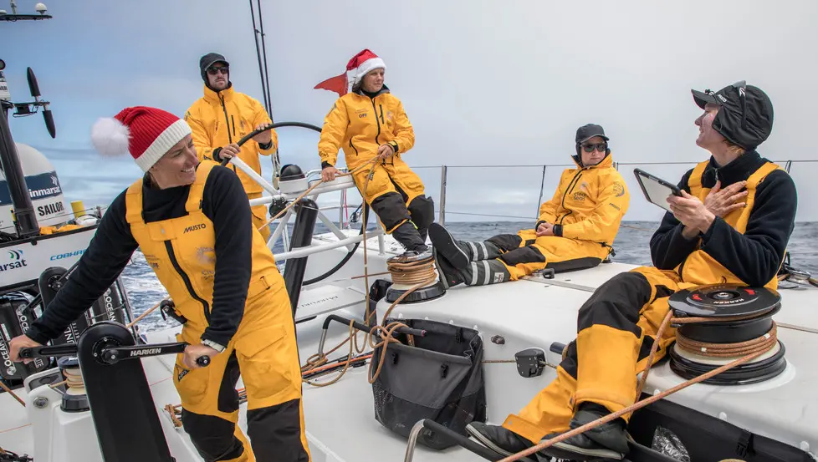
Q1. Is the sailing boot at (x=591, y=439) farther from the camera than the woman wearing red santa hat at (x=198, y=286), or is it the other way around?
A1. Comparing the woman wearing red santa hat at (x=198, y=286) and the sailing boot at (x=591, y=439), the more distant object is the woman wearing red santa hat.

Q2. please estimate depth for the black grab bag at (x=431, y=381)
A2. The depth of the black grab bag at (x=431, y=381) is 2.68 meters.

Q3. what's the real distance the red santa hat with white pompom at (x=139, y=134) to the black cap at (x=739, y=113)
A3. A string stretched from the red santa hat with white pompom at (x=139, y=134) to the black cap at (x=739, y=113) would measure 2.00 meters.

